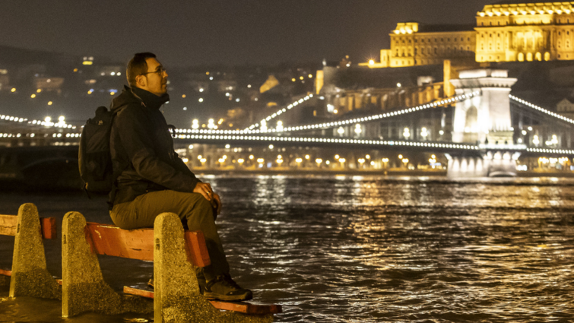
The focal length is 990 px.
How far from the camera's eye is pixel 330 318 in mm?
6834

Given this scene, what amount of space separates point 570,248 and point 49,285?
312 inches

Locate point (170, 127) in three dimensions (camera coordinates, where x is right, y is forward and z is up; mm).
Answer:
(-772, 6608, 227)

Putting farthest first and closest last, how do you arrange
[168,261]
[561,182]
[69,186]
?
[561,182] → [69,186] → [168,261]

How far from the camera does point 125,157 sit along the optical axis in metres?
5.72

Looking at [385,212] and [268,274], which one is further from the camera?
[385,212]

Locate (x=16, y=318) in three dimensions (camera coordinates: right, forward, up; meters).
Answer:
(-1.78, 6.57, -1.03)

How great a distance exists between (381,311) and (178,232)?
89.9 inches

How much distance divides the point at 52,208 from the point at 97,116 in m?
22.8

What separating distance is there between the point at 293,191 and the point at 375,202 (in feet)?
46.4

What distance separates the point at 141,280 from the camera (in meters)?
9.32

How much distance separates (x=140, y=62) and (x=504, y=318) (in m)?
3.01

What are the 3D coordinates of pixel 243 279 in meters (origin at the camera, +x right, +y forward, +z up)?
(-0.41, 9.44, -1.13)

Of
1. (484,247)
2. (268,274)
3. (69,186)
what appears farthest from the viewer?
(69,186)

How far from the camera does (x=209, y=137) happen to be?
68094 mm

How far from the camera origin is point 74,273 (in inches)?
253

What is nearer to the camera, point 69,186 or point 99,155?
point 99,155

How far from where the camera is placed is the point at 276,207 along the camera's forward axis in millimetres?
29539

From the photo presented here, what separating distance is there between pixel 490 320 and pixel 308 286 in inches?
93.0

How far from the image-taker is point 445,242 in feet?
47.4

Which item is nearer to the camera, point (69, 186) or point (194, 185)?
point (194, 185)

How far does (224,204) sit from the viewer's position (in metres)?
32.5

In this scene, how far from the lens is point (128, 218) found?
5.76 metres
